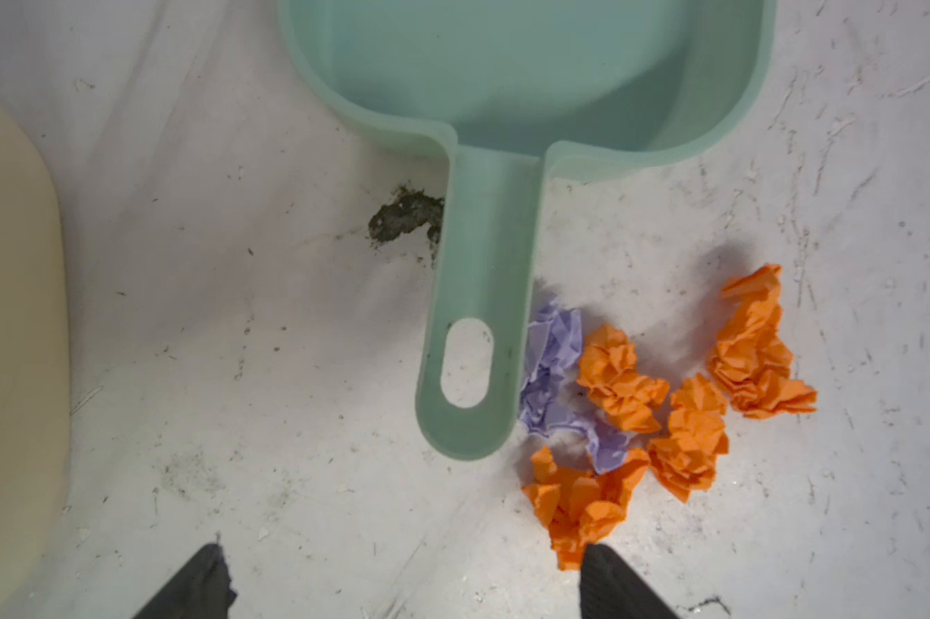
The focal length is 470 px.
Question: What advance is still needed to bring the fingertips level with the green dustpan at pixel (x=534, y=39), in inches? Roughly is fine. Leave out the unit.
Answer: 5

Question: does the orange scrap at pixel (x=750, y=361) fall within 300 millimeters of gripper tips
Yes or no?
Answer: yes

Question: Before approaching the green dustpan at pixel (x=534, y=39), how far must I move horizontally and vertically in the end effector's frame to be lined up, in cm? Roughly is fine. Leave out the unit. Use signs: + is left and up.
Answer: [-4, 9]

